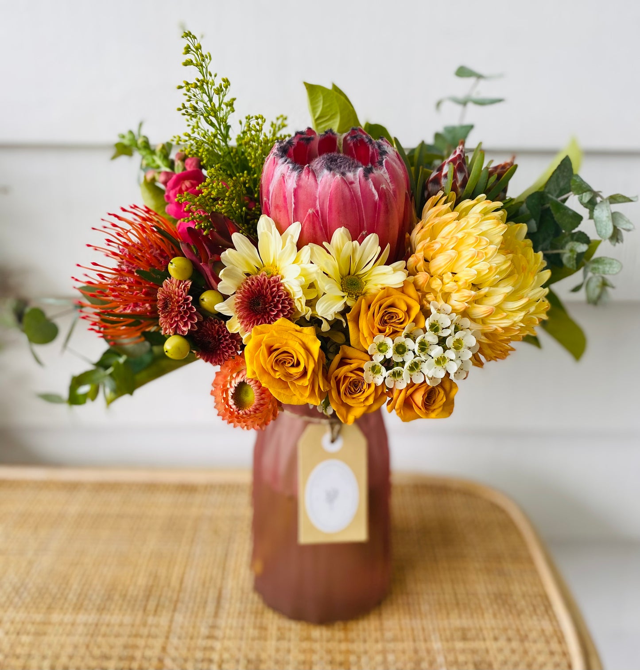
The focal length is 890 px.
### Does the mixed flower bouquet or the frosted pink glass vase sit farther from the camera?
The frosted pink glass vase

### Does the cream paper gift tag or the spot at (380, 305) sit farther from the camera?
The cream paper gift tag

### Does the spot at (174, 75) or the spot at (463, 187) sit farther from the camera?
The spot at (174, 75)

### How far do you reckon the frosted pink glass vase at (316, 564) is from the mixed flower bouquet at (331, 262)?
Approximately 23.0 cm

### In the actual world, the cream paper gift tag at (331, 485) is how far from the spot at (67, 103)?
Approximately 35.4 cm

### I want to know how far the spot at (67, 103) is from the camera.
Approximately 67.5 cm

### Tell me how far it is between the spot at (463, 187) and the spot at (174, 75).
Approximately 28.5 cm

